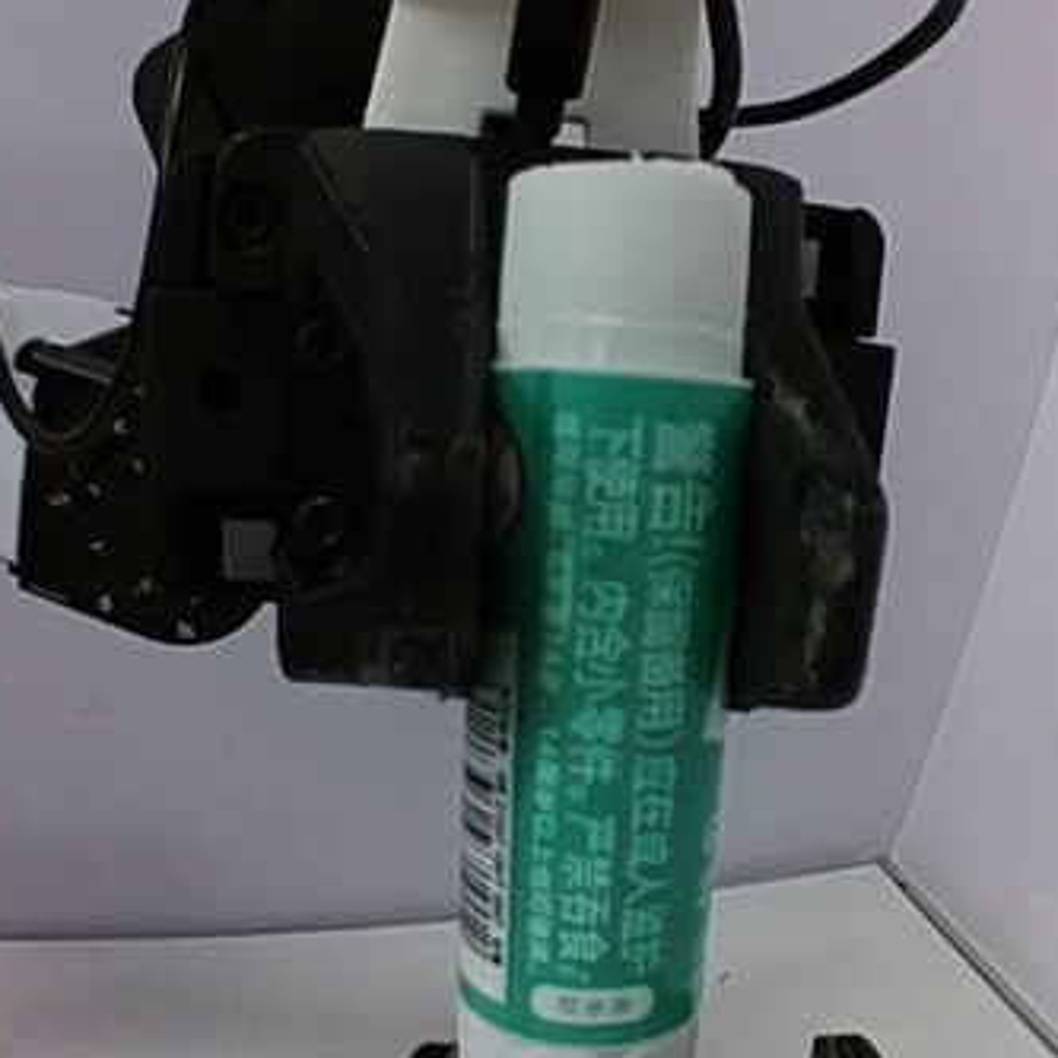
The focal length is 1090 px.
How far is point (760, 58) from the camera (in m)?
0.586
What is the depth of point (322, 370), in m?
0.128
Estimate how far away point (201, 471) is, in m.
0.142
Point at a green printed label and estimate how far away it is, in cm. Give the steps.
Location: (592, 783)
Endpoints: (473, 702), (724, 720)
Span in pixels = √((724 - 473)² + (720 - 702)²) = 252 px
Actual span ≈ 1.7 cm
Depth = focal length · actual span / span in pixels = 1090 · 1.7 / 252 = 7.4 cm
